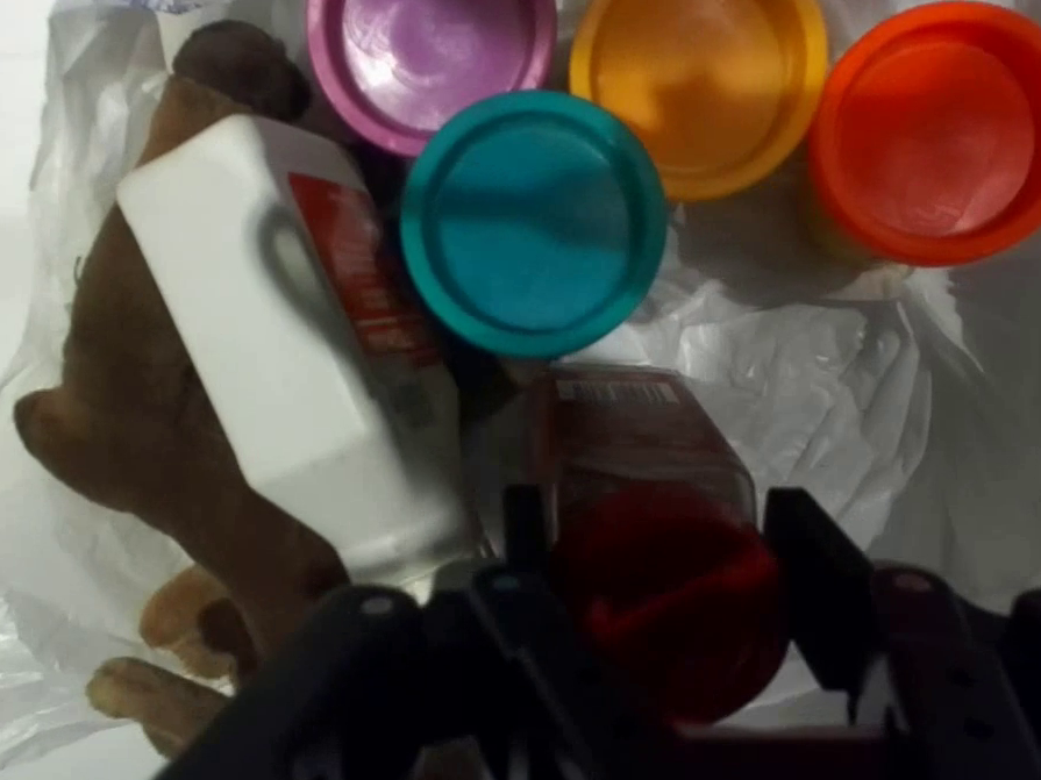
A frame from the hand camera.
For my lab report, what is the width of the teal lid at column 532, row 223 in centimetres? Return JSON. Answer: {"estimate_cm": 4.9}
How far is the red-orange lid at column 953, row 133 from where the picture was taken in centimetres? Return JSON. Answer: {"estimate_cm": 17.2}
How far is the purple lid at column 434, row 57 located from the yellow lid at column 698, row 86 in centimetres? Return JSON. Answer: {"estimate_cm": 5.4}
